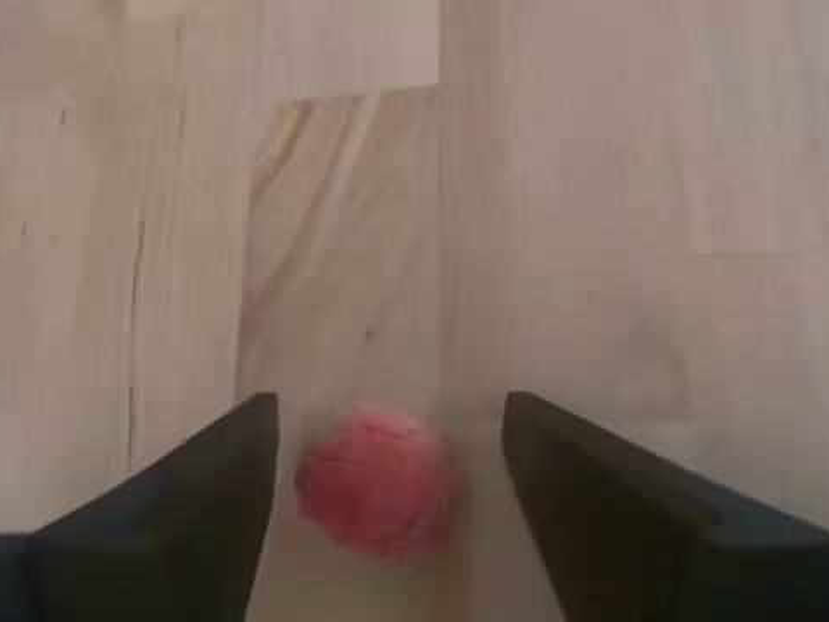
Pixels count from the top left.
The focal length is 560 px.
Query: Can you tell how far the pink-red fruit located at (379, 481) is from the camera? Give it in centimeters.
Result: 9.4 centimeters
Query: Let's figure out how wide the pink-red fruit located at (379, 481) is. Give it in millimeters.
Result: 28 millimeters
